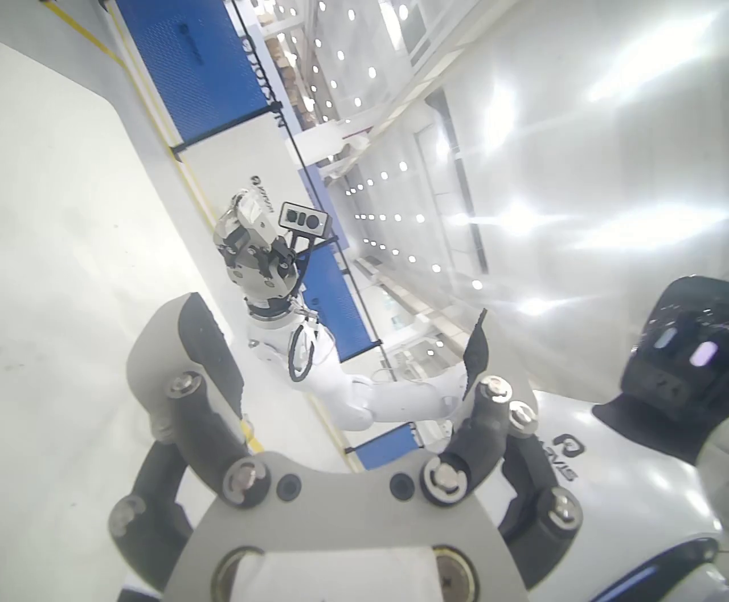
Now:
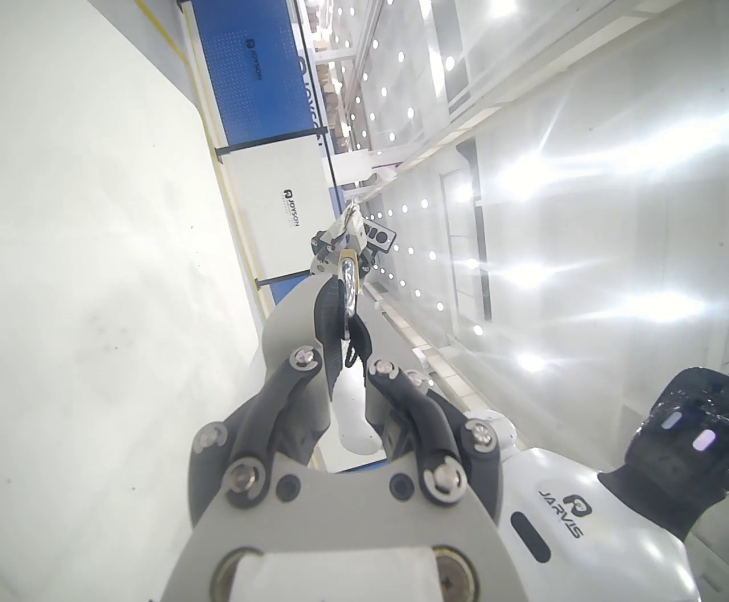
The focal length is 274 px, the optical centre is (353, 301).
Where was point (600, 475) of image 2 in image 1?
[595, 409]
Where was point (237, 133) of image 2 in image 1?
[190, 127]
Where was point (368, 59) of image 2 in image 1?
[318, 23]
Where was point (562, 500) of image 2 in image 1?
[552, 442]
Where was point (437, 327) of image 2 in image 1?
[436, 289]
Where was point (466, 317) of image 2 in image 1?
[463, 274]
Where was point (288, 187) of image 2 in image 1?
[254, 173]
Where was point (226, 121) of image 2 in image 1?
[176, 116]
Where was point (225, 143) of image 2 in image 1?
[180, 140]
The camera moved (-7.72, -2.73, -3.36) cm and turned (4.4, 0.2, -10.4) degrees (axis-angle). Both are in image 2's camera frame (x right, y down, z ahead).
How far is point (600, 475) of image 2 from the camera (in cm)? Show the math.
In image 1: (595, 409)
Lens distortion: too large to triangulate
Estimated depth ≈ 41.8 cm
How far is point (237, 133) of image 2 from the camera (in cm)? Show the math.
In image 1: (190, 127)
Lens distortion: too large to triangulate
Estimated depth ≈ 259.3 cm
